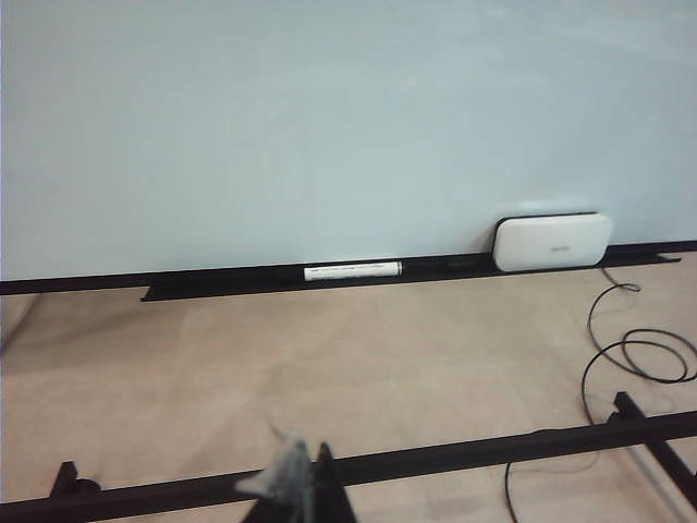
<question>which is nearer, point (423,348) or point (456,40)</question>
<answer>point (456,40)</answer>
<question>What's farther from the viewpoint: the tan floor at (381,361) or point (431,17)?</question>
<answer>tan floor at (381,361)</answer>
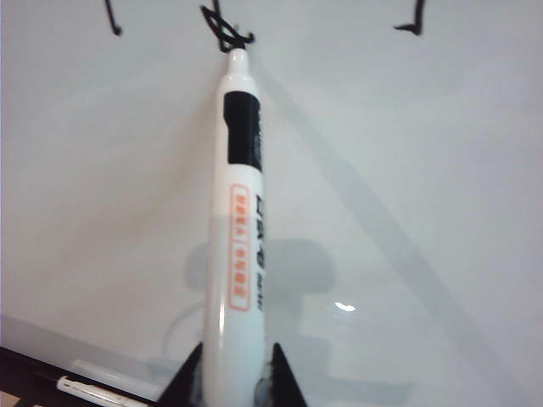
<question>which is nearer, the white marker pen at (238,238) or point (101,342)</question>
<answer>white marker pen at (238,238)</answer>
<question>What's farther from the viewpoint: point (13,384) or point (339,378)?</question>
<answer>point (13,384)</answer>
